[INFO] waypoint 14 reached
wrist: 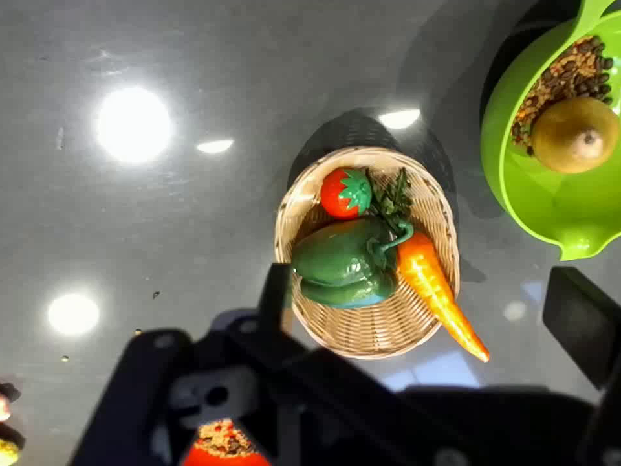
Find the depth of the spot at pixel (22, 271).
I'd estimate 44.3 cm.

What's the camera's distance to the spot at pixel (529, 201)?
The spot at pixel (529, 201) sits about 43.6 cm away.

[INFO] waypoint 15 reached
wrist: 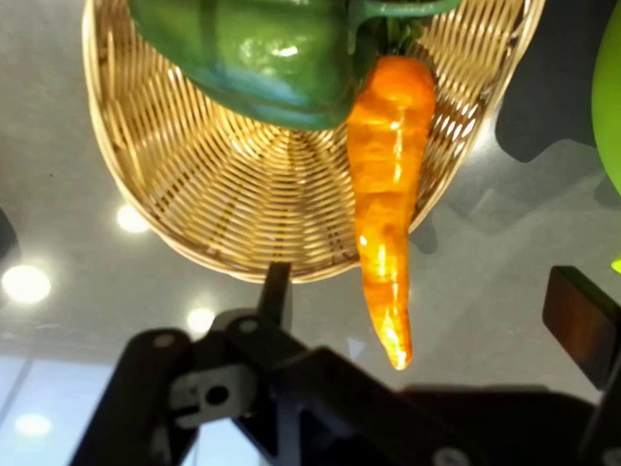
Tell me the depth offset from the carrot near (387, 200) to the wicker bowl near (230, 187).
Roughly 4.3 cm farther from the camera.

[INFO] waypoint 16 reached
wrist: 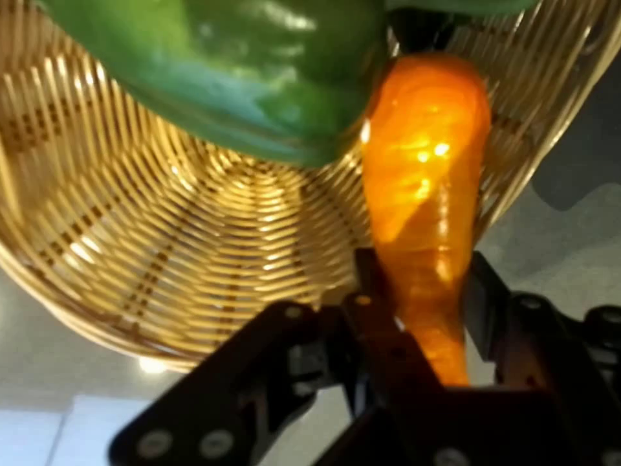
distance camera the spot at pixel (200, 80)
The camera is 10.0 cm from the spot at pixel (200, 80).

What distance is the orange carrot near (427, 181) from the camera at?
Around 13.4 cm.

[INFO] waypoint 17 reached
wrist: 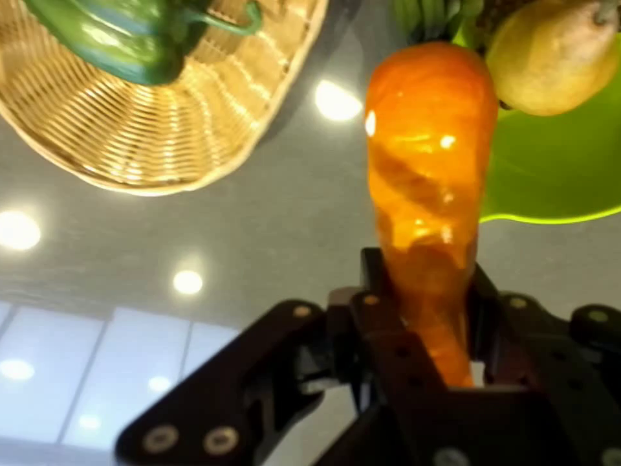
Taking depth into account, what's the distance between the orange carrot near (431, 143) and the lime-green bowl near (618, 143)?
About 23.2 cm apart.

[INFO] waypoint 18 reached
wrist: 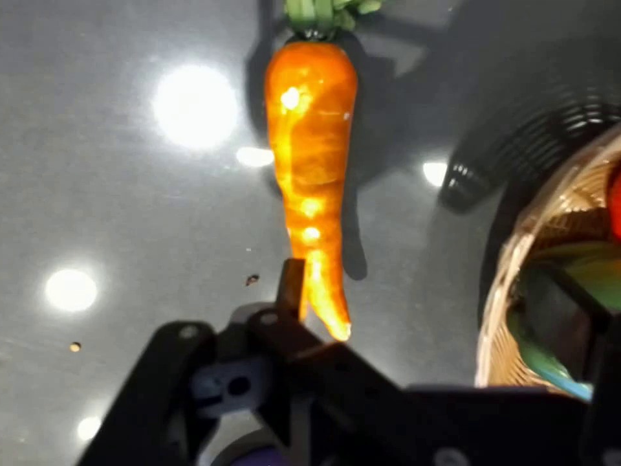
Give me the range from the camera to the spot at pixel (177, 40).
It's about 22.9 cm away.

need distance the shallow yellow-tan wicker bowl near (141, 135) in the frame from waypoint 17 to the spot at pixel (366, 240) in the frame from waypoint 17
The distance is about 19.7 cm.

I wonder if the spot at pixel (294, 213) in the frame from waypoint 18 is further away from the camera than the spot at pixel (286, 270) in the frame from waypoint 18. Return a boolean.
true

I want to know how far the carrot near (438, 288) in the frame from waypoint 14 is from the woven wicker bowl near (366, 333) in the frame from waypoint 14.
Straight line: 10.0 cm.

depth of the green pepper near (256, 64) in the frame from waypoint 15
Depth: 15.5 cm.

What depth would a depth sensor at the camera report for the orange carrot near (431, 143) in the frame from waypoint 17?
That's 13.5 cm.

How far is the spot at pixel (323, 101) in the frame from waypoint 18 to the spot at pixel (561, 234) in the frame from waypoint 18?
Looks like 15.2 cm.

